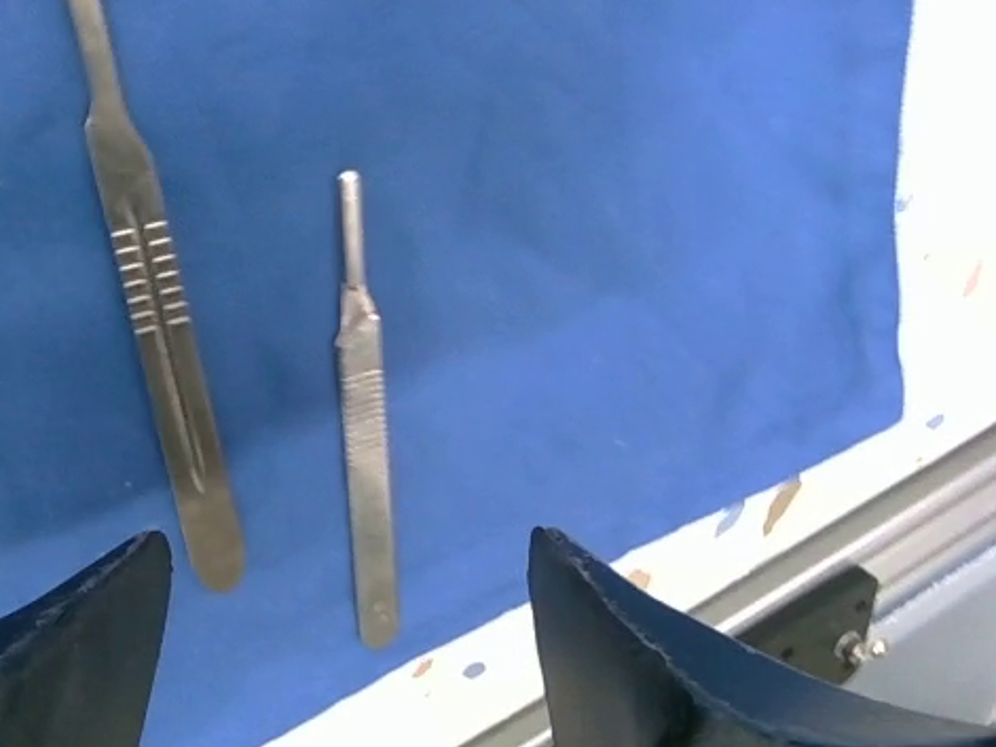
Question: In this image, is the thin silver instrument seen at column 121, row 164 less than 10 cm from the tips of the fingers?
Answer: Yes.

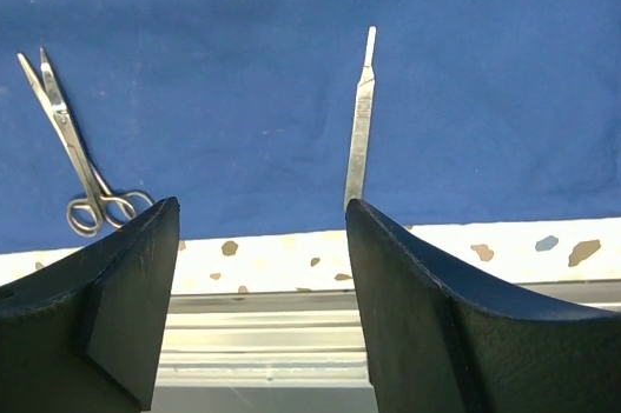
Question: In this image, is the thin silver instrument seen at column 365, row 88 less than 29 cm from the tips of the fingers?
Answer: Yes.

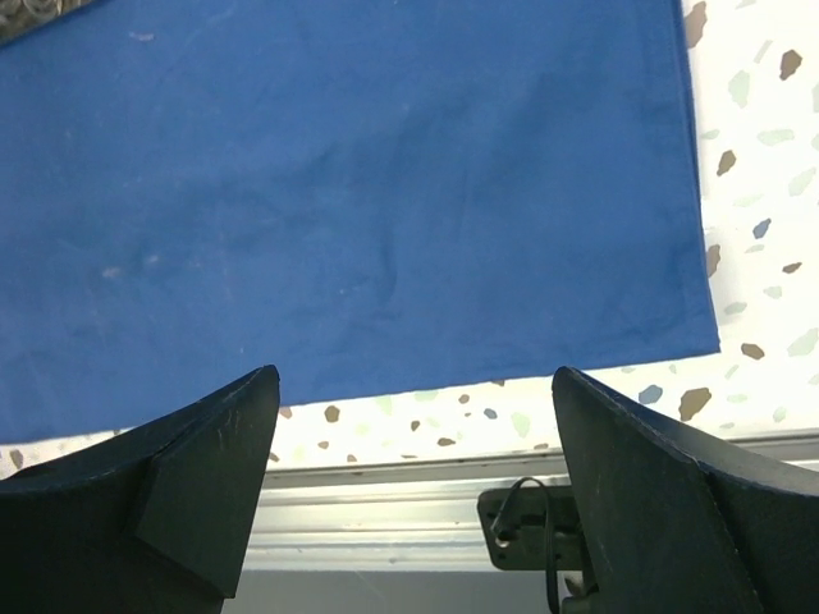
Question: In this image, is the blue cloth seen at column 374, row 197 less than 30 cm from the tips of the fingers?
Answer: Yes.

